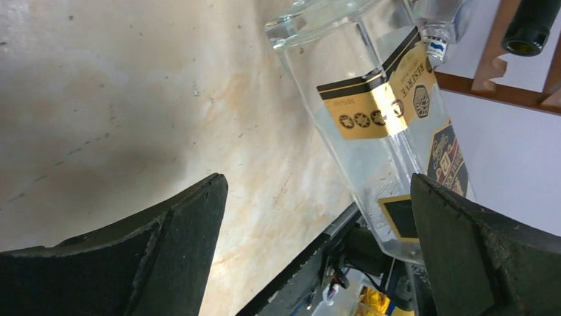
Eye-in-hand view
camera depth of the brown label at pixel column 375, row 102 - 15.3 cm.
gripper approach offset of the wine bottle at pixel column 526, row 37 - 12.8 cm.
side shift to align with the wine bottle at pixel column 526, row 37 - Right: 15.5 cm.
